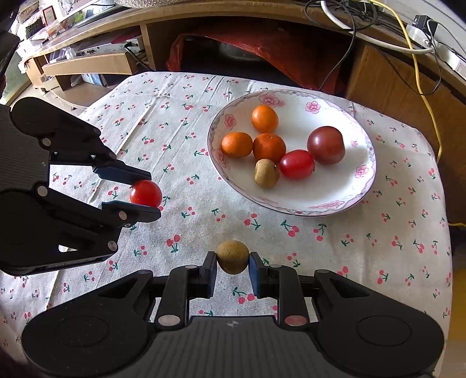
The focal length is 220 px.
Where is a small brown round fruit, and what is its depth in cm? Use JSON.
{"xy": [232, 252], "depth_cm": 13.9}
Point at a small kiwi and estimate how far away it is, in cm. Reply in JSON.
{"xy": [266, 172], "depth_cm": 18.4}
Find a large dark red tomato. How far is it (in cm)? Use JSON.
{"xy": [326, 144], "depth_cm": 18.9}
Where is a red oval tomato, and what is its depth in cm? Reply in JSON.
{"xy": [296, 164], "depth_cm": 19.0}
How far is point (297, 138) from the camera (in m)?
0.235
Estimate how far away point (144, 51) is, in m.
0.354
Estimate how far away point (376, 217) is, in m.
0.189
